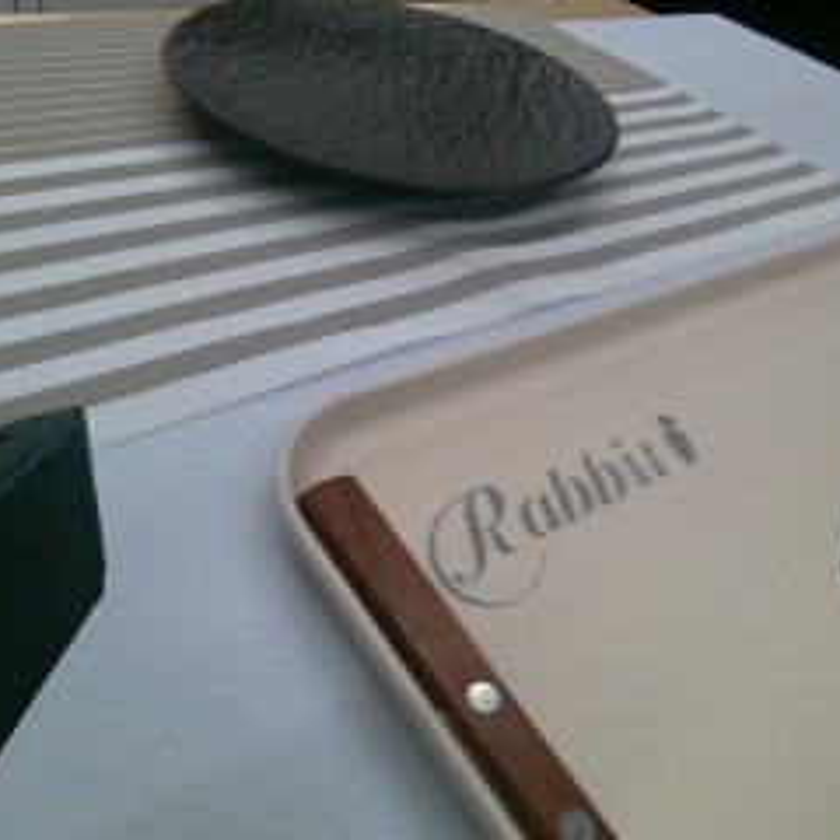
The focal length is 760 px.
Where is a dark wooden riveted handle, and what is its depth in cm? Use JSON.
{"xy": [530, 778], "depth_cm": 14.0}
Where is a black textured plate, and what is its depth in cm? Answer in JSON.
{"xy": [393, 96], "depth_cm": 36.7}
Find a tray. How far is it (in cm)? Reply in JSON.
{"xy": [740, 708], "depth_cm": 17.1}
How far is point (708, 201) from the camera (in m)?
0.365
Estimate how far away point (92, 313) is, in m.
0.229
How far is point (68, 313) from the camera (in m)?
0.227
